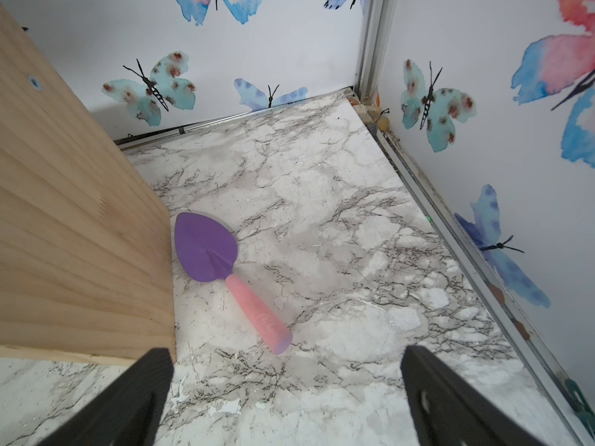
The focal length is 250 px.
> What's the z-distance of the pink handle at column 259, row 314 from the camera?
25.7cm
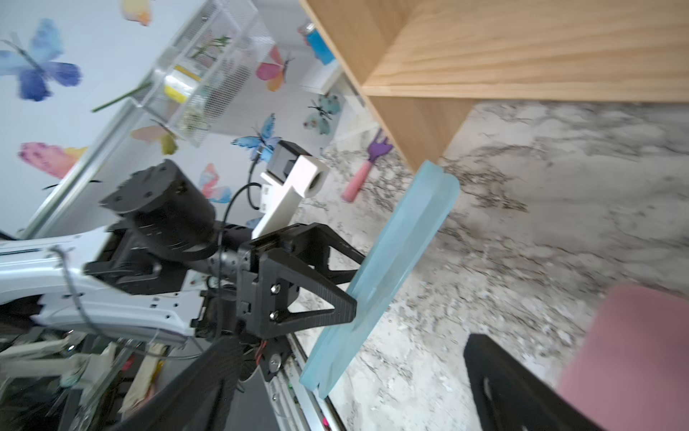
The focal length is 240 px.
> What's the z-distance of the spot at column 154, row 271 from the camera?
23.1cm
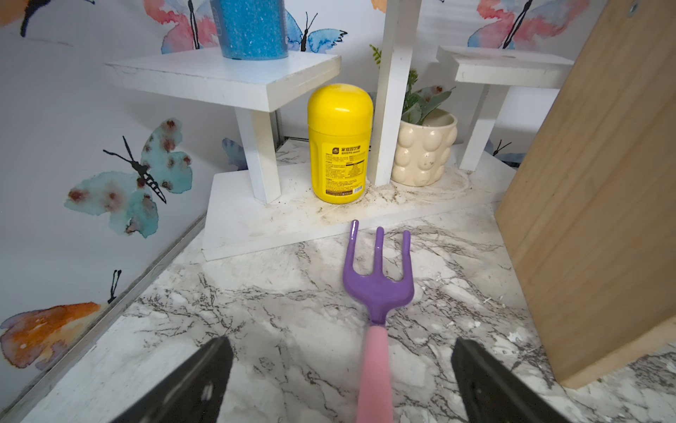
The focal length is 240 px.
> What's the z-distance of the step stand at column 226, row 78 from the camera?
16.4cm
